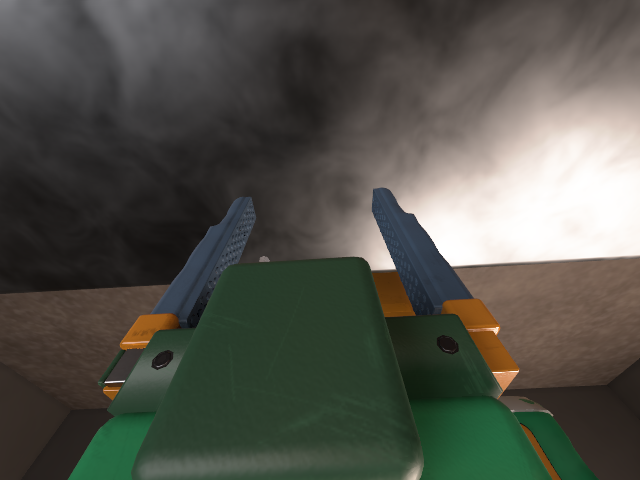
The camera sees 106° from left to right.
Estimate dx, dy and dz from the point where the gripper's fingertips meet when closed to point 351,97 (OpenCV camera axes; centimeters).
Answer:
(2.8, -7.8, 1.0)

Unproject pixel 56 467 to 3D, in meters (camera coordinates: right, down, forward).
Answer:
(-2.217, 1.914, 2.042)

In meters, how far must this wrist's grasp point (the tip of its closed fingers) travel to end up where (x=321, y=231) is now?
0.076

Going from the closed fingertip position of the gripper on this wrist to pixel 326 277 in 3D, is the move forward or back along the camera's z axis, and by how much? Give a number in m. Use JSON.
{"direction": "back", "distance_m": 0.121}

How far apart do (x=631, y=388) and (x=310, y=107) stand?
3.624 meters

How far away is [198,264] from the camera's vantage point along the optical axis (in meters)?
0.104

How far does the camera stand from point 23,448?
6.626 feet

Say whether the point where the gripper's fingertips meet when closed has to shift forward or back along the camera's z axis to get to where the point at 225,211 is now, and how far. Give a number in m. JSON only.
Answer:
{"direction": "forward", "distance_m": 0.060}

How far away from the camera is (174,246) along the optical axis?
0.248 m

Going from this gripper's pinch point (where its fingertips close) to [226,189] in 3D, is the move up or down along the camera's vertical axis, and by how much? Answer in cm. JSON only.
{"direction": "up", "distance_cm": 2.0}

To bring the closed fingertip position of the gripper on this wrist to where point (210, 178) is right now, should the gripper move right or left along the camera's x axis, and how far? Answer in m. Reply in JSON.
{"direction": "left", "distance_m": 0.089}

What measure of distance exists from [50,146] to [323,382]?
282 mm

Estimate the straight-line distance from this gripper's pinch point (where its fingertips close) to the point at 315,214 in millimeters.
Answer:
63

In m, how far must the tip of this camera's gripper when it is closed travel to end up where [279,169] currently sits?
0.059

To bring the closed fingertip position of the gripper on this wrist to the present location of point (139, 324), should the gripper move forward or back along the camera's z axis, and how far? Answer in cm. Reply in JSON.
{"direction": "back", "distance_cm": 9.1}

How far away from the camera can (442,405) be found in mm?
46

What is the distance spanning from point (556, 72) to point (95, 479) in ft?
0.942

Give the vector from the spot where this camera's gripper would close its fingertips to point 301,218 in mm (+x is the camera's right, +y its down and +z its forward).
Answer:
(-13, 4, 65)

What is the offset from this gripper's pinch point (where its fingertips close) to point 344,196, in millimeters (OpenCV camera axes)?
(27, -14, 53)

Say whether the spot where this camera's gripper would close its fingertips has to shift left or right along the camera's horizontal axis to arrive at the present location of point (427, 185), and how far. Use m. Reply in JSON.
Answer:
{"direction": "right", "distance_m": 0.100}
